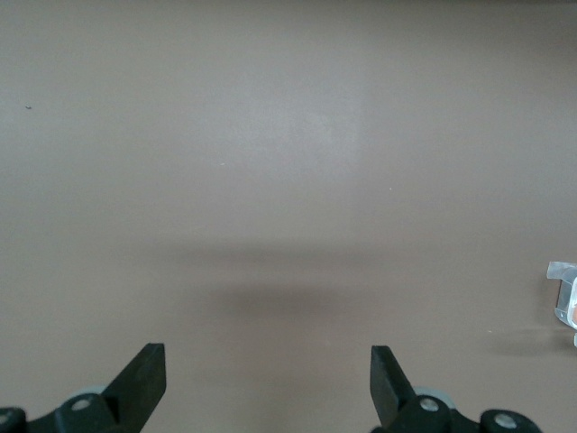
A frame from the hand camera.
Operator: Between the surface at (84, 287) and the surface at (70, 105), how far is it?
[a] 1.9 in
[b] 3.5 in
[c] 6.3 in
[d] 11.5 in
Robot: d
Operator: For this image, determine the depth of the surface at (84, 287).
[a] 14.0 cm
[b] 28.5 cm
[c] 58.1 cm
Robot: c
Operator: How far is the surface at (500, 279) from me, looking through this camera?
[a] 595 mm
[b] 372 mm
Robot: a
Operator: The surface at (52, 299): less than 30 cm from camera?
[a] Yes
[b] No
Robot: b
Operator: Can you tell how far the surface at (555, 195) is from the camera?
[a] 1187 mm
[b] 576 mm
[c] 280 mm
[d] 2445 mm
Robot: b
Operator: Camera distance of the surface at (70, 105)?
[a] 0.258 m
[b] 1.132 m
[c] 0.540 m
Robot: c
